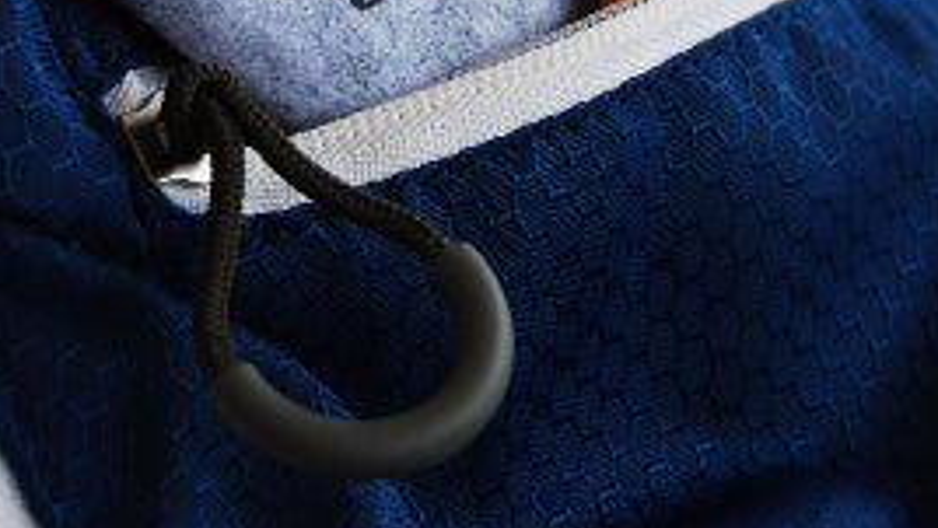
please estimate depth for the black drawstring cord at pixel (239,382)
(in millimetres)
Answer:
453 mm.
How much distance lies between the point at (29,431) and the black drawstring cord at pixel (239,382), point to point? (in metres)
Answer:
0.04 m.
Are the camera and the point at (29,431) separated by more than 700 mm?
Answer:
No.
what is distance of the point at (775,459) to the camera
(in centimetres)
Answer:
52 cm.
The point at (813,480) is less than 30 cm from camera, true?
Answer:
No.
